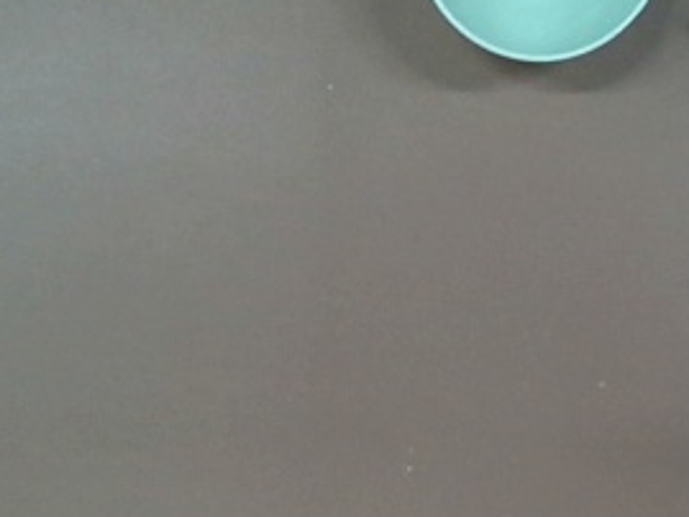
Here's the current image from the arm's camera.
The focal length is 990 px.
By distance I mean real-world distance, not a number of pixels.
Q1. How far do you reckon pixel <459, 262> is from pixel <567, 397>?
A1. ~3.8 inches

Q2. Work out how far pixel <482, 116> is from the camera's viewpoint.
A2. ~21.2 inches

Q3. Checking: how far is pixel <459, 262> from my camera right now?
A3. ~21.4 inches

